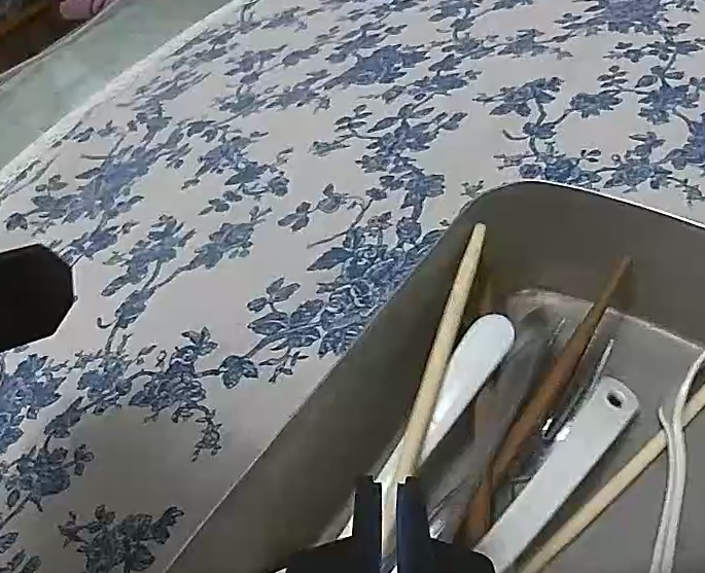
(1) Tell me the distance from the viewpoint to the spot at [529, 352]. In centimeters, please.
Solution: About 22.4 cm.
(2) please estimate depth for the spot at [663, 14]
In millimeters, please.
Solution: I'd estimate 395 mm.
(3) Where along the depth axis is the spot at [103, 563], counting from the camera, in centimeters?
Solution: 20.7 cm.
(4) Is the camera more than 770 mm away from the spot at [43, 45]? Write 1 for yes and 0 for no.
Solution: 1
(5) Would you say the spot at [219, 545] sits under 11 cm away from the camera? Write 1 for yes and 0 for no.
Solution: 0
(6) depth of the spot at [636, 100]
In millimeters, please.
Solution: 325 mm from the camera.
